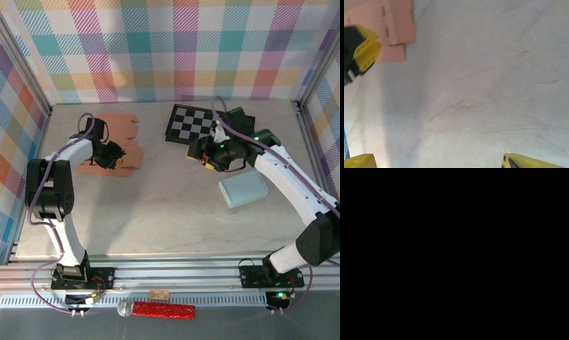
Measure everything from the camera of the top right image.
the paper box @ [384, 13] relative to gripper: left: 11.6cm; up: 2.5cm; forward: 40.1cm
